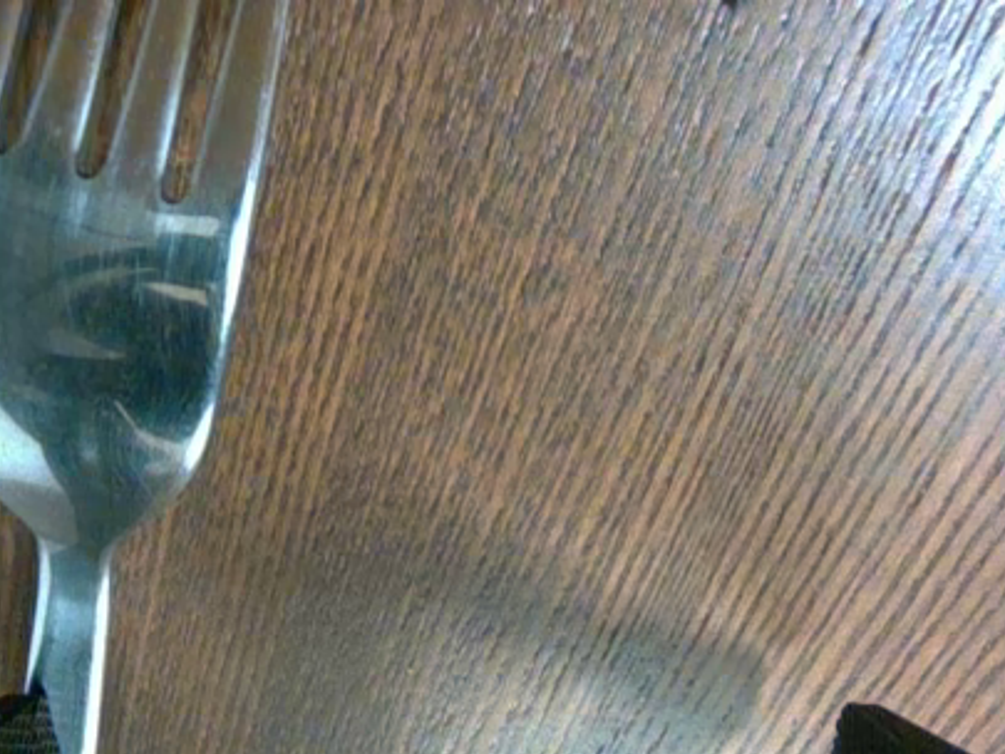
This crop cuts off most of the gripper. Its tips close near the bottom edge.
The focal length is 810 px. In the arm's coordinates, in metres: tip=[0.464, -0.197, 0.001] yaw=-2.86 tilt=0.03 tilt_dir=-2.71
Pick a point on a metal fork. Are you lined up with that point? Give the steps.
Metal fork: at (65, 271)
Going straight down, the gripper lands at: (433, 687)
Error right in the image ≈ -0.037 m
Error up in the image ≈ 0.053 m
Image right, in the arm's axes = (cos(yaw), sin(yaw)) = (cos(-2.86), sin(-2.86)) = (-0.961, -0.278)
Image up, in the arm's axes = (-sin(yaw), cos(yaw)) = (0.278, -0.961)
Move = error right × image right + error up × image up = -0.037 × (-0.961, -0.278) + 0.053 × (0.278, -0.961) = (0.050, -0.041) m
Target = tip + move = (0.464, -0.197) + (0.050, -0.041) = (0.514, -0.238) m
Distance to move = √(0.050² + (-0.041)²) = 0.065 m
Lined up (within 0.02 m)? 0.065 ≥ 0.02, so no
